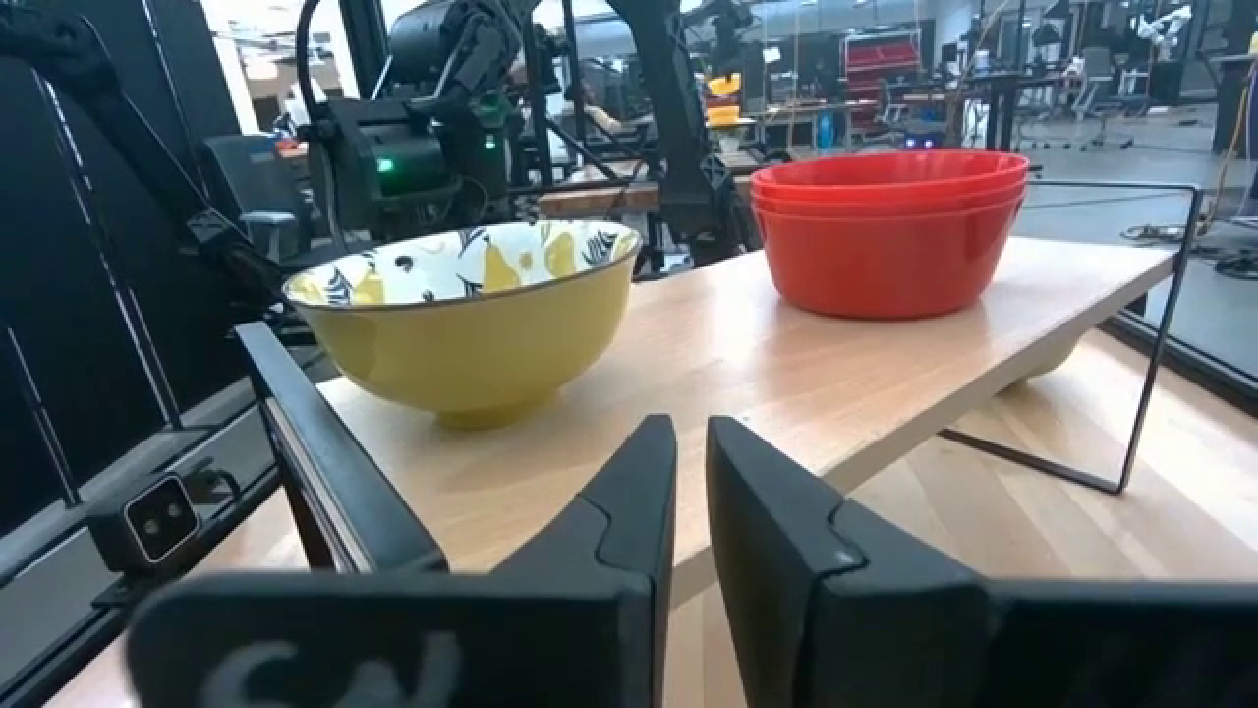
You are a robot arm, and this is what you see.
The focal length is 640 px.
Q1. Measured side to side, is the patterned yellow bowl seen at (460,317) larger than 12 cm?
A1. no

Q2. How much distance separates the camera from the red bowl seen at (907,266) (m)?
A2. 0.259 m

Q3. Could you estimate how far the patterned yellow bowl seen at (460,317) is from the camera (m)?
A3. 0.168 m

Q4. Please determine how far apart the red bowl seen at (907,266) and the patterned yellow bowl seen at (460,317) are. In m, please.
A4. 0.183 m

